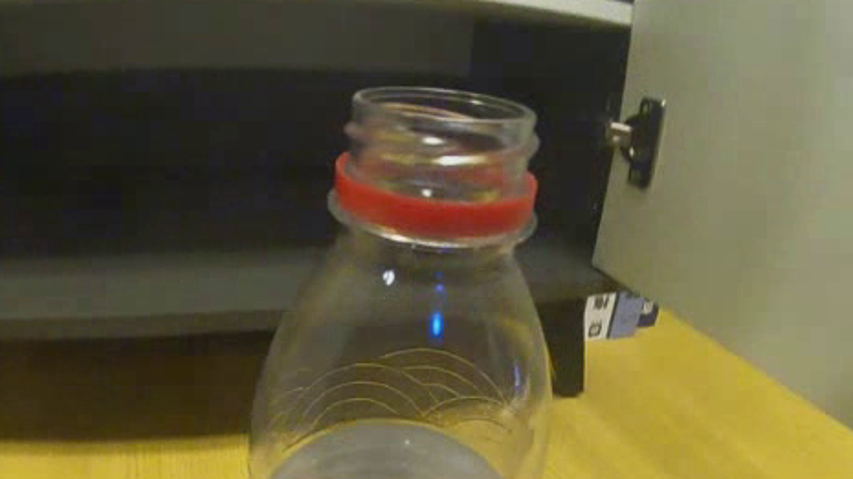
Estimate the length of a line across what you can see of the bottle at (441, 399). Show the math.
Physical size ≈ 5.1 cm
Edges: (258, 387), (547, 406)
Size in the image = √((547 − 258)² + (406 − 387)²) = 290 px
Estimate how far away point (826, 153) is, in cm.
21.1
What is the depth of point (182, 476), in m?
0.318
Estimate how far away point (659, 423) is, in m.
0.406
